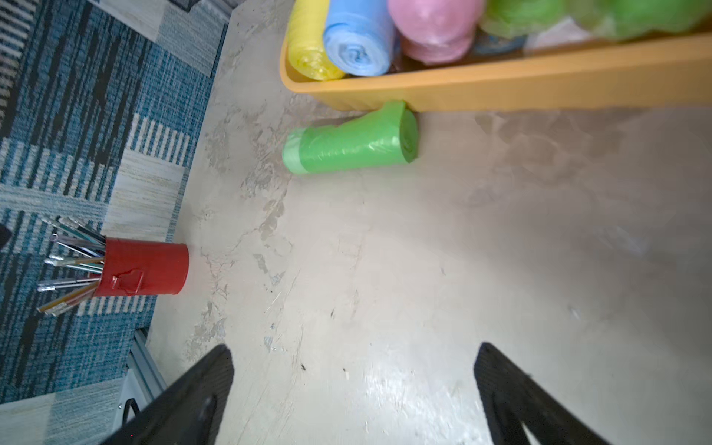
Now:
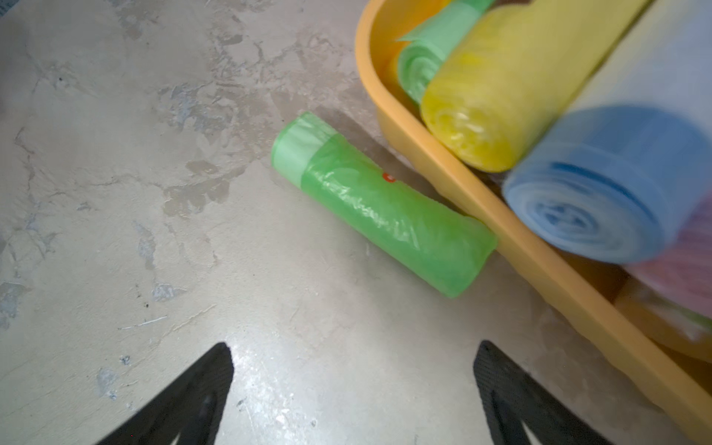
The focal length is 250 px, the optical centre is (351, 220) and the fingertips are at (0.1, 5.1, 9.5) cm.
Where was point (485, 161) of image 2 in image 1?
[338, 67]
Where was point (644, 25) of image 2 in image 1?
out of view
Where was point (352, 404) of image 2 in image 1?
[391, 274]
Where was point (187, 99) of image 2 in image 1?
[251, 179]
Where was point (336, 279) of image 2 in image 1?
[352, 208]
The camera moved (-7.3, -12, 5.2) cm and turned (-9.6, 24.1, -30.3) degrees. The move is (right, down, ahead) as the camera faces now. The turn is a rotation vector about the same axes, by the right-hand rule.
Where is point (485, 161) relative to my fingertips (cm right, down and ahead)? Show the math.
In image 1: (338, 67)
Lens distortion: small
With the camera's turn undone = (338, 67) rotated by (9.6, -24.1, 30.3) degrees = (331, -17)
Shift in y = -17 - 161 = -178 px
Pixels from centre = -17 - 220 = -237 px
Depth = (focal length · move down - pixels from centre · move ahead) / shift = (250 · (-12) - (-237) · 5.2) / (-178) = (-3000 - (-1232.4)) / (-178) = -1767.6 / (-178) = 9.9 cm
Right of the camera = (x - centre x) · depth / focal length = (485 - 351) · 9.9 / 250 = 5.3 cm
Down from the camera = (y - centre y) · depth / focal length = (161 - 220) · 9.9 / 250 = -2.3 cm
From the fingertips = (right, down, depth) - fingertips = (5.3, -2.3, 9.9) - (0.1, 5.1, 9.5) = (5.2, -7.4, 0.4) cm
Between the fingers? no
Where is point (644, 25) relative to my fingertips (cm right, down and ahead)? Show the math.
In image 1: out of view, so can't triangulate
Depth ≈ 8.9 cm
Right of the camera ≈ 10.5 cm
Down from the camera ≈ -6.5 cm
From the fingertips = (right, down, depth) - fingertips = (10.5, -6.5, 8.9) - (0.1, 5.1, 9.5) = (10.4, -11.6, -0.6) cm
Between the fingers? no
